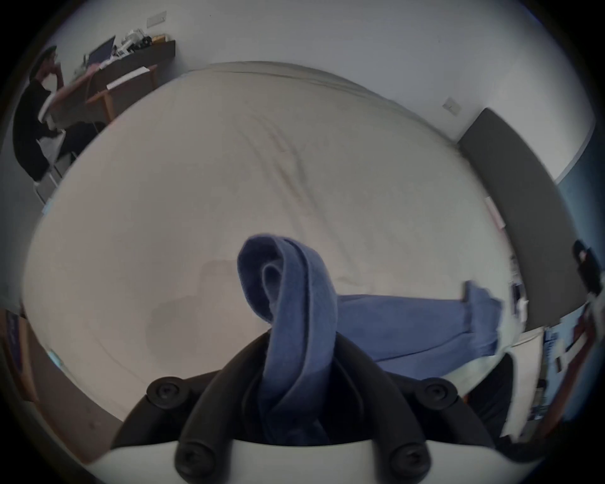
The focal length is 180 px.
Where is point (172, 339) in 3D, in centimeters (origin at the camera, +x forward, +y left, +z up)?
(15.5, 15.4, -11.5)

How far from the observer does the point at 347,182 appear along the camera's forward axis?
333mm

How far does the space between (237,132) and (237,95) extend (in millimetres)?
258

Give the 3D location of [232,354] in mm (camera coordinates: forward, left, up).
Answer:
(169, 81, -128)

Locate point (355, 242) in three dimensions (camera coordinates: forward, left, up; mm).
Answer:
(276, -84, 1)

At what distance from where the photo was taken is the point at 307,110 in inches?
17.72

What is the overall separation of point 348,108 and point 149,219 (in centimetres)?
71.5

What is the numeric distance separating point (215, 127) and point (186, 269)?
12.98 inches

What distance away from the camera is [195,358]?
15.5 centimetres

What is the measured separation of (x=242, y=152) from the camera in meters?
0.304

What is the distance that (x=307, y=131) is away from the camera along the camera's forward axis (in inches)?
15.19

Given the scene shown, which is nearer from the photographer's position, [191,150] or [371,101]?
[191,150]

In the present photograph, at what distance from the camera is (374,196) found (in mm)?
338

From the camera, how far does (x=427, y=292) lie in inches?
10.86

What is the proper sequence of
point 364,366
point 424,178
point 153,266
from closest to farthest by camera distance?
point 364,366 → point 153,266 → point 424,178

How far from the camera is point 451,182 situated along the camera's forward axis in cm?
52.6

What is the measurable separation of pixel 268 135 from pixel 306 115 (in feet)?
0.575

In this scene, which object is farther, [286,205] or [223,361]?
[286,205]

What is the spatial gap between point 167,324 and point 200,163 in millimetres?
267

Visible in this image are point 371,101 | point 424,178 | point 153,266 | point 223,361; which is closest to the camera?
point 223,361

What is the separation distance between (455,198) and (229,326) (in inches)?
29.46

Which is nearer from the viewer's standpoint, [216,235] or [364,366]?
[364,366]

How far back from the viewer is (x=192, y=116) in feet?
1.100
